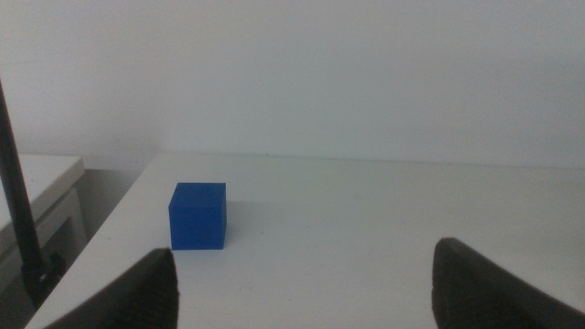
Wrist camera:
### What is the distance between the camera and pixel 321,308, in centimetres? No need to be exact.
37

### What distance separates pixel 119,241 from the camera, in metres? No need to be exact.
0.46

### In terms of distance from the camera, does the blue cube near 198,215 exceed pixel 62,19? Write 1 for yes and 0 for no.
0

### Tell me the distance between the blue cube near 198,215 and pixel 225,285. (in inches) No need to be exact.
3

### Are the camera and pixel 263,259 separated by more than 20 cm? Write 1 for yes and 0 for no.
1

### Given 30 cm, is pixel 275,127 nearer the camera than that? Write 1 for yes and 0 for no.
0

